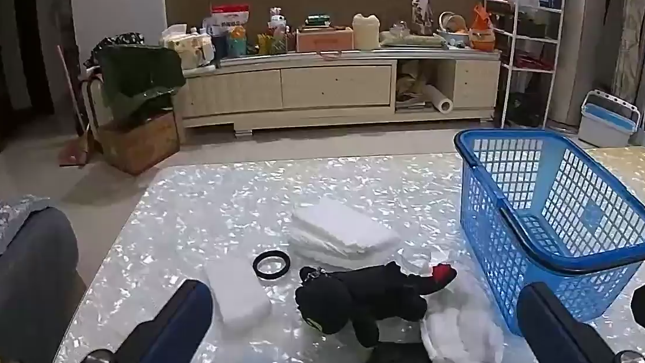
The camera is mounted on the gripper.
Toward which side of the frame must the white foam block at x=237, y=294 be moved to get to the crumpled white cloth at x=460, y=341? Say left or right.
right

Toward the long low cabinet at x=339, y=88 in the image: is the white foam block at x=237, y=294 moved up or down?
up

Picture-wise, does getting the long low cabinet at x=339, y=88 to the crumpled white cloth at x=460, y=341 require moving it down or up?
down

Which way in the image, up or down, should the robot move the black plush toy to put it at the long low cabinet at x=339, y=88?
up

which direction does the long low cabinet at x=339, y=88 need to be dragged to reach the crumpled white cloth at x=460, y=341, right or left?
right

